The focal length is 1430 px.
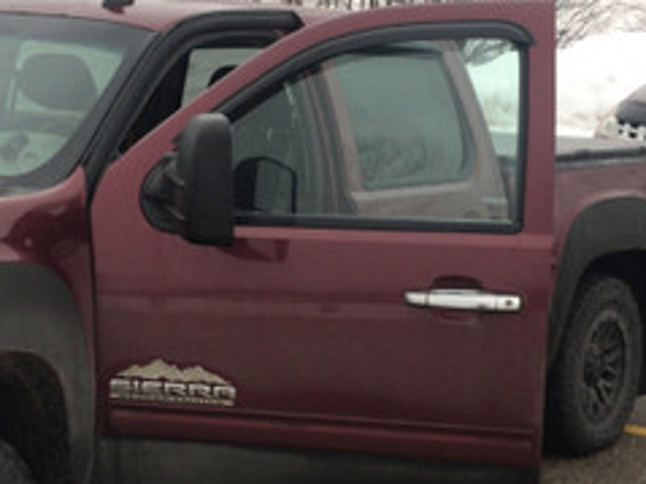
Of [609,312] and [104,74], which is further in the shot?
[609,312]

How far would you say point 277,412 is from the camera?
373cm

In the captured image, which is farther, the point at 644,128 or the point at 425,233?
the point at 644,128

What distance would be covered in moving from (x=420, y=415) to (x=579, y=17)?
4224 centimetres

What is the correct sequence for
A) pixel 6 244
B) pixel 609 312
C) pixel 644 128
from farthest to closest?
pixel 644 128 > pixel 609 312 > pixel 6 244

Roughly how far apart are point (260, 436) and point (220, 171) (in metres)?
0.74

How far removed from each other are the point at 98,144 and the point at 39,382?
26.0 inches

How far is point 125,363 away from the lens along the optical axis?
12.1 feet

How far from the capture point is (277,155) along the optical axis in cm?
383

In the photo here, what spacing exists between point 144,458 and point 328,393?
1.68 feet

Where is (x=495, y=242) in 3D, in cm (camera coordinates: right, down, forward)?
(45, 0, 375)

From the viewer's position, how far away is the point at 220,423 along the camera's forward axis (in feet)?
12.2

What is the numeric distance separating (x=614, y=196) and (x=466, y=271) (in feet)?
7.81

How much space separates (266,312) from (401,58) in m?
0.88

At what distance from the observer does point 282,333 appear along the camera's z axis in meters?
3.69

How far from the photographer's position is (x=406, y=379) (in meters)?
3.74

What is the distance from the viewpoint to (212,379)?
3.69m

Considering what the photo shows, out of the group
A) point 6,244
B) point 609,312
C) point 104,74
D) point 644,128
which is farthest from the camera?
point 644,128

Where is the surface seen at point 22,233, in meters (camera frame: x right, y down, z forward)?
(-0.73, -0.02, 3.49)

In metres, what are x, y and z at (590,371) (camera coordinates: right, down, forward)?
(1.13, 0.55, 6.08)

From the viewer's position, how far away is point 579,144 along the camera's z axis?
20.5 feet

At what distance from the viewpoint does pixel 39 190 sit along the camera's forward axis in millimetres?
3627
